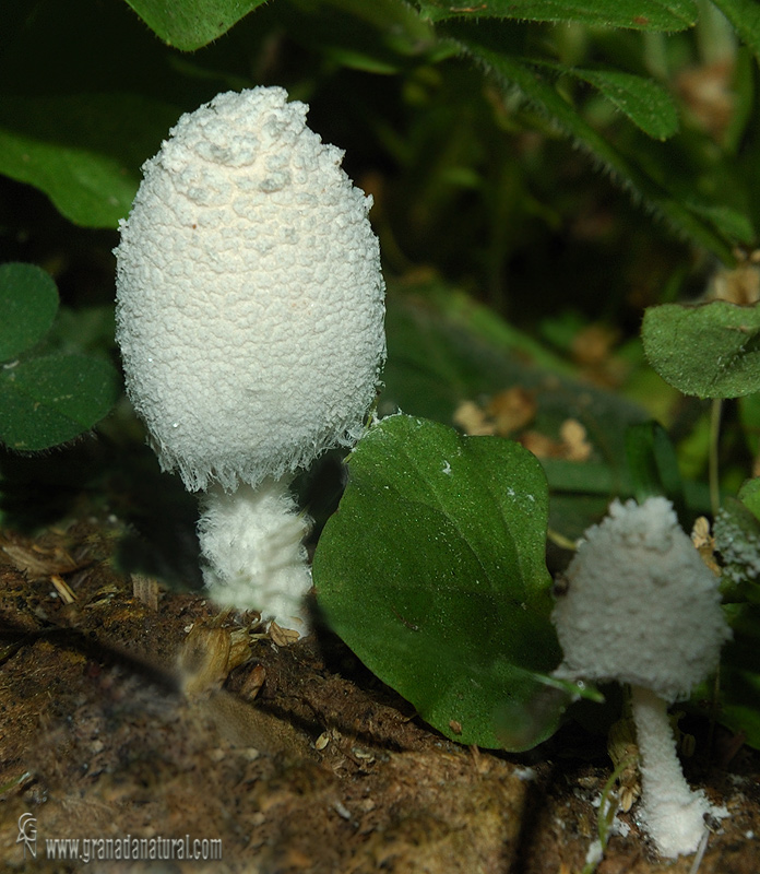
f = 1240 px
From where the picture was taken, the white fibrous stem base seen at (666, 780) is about 4.4 in away.
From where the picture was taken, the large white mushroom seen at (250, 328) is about 4.4 in away.
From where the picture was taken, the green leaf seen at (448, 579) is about 4.7 in away.
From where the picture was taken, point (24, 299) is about 5.8 in away.
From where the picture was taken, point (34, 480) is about 6.0 in away.
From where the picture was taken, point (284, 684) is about 4.9 in away.
